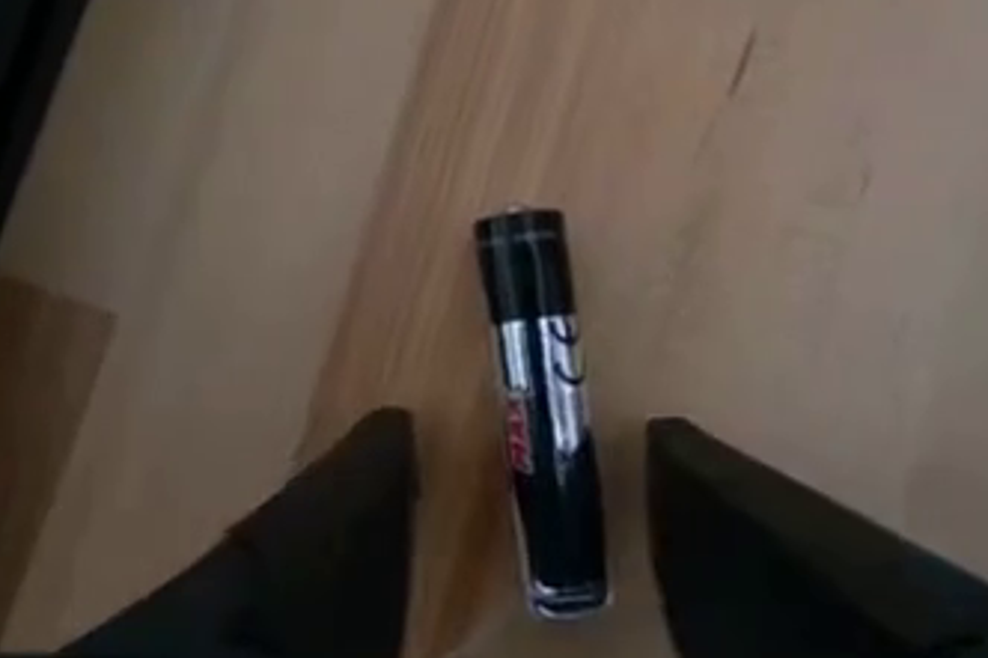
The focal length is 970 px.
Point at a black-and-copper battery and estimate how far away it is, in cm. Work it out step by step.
Location: (519, 236)
Edges: (517, 208), (573, 615)
Size in the image = √((573 − 517)² + (615 − 208)²) = 411 px
Real size ≈ 4.2 cm
Distance = focal length × real size ÷ size in the image = 970 × 4.2 ÷ 411 = 9.9 cm
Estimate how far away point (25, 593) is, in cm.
10.2
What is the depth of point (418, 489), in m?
0.101
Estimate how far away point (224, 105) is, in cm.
10.5
